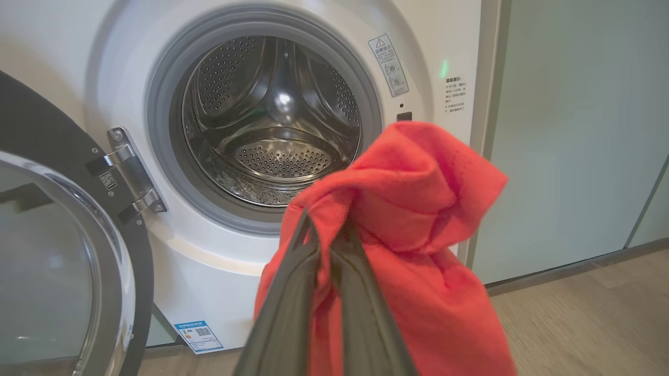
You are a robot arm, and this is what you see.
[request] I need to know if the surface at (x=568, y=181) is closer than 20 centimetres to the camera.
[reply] nope
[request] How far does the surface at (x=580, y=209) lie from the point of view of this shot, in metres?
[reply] I'd estimate 0.493 metres.
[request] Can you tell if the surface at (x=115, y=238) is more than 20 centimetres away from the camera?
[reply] yep
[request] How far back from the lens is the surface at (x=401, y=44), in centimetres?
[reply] It's about 32.6 centimetres away.
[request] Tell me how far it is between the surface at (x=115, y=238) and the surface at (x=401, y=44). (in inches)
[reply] My estimate is 17.1 inches.
